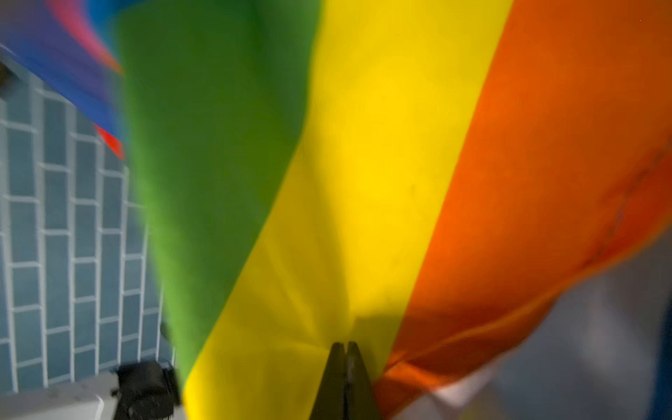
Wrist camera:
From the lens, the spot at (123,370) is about 358 mm away.
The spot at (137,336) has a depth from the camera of 623 mm.
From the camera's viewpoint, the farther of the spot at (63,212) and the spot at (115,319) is the spot at (115,319).
